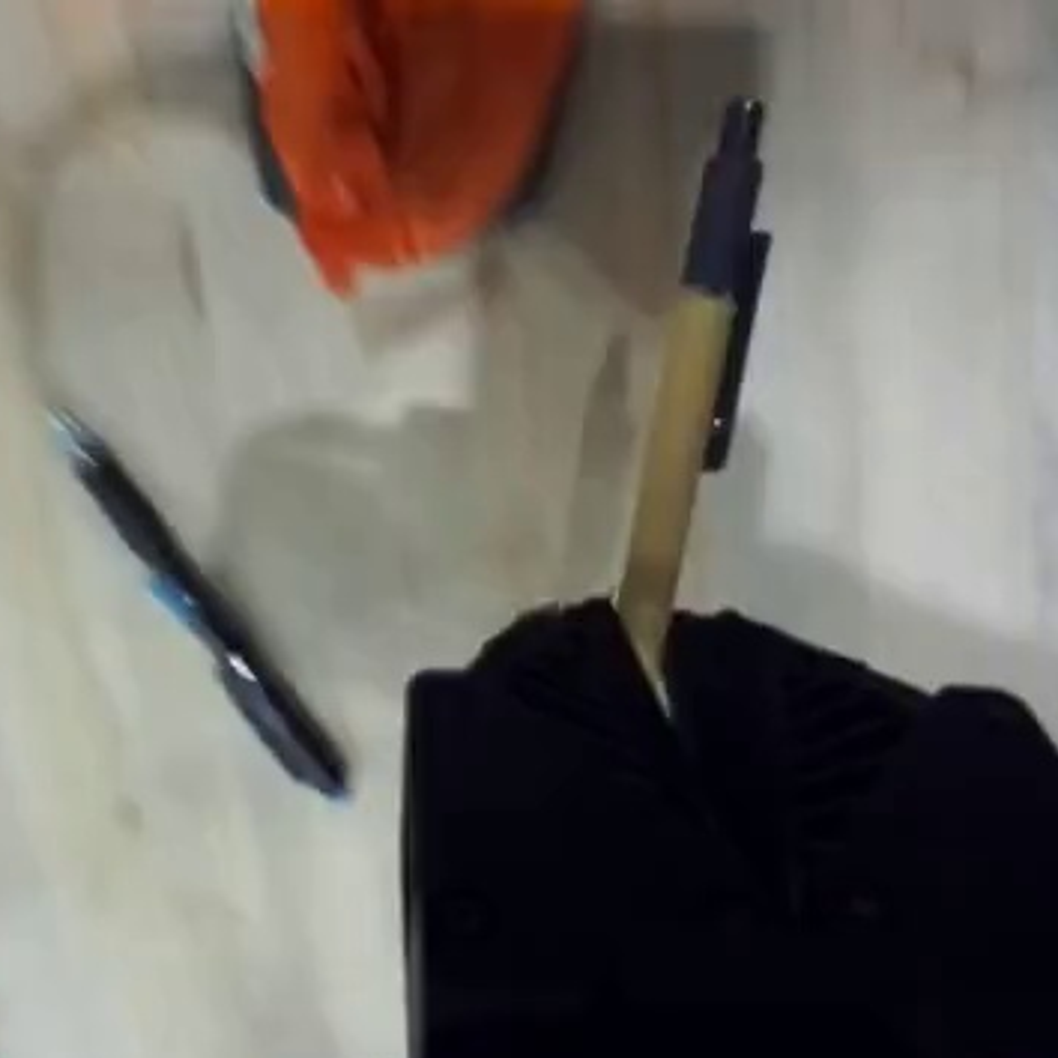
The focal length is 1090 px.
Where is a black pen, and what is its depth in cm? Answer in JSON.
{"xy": [195, 608], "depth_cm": 33.2}
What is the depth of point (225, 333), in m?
0.314
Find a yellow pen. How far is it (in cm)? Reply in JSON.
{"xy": [673, 476], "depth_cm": 18.8}
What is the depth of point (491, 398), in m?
0.313
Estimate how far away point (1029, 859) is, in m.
0.132
